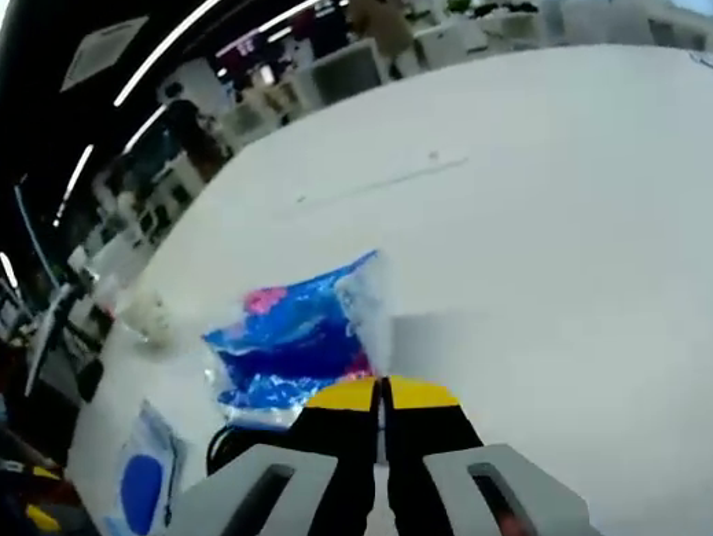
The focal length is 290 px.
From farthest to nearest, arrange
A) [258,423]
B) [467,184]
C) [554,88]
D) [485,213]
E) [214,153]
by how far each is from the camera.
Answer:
[214,153] → [554,88] → [467,184] → [485,213] → [258,423]

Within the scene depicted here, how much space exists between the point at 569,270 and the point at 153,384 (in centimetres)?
45.1

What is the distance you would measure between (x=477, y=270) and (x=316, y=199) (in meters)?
0.259

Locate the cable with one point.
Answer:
[238, 444]

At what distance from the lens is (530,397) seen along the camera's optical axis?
0.427 ft

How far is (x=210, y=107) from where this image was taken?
128.80 inches

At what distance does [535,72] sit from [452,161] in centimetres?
40.6

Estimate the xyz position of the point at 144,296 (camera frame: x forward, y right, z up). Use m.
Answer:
(0.298, -0.269, -0.041)

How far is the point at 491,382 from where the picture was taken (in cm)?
14.8

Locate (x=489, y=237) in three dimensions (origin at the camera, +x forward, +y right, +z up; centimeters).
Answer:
(21.9, 10.8, 2.4)

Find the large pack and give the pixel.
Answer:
(139, 488)

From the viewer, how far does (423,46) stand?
6.938 ft

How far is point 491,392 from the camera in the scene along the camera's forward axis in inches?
5.69

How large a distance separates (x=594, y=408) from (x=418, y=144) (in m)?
0.381

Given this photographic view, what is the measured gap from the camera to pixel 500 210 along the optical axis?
23.2 cm

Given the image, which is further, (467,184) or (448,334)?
(467,184)

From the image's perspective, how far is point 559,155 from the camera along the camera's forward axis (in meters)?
0.241

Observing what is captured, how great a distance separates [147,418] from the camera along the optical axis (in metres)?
0.212

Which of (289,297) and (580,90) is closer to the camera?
(289,297)
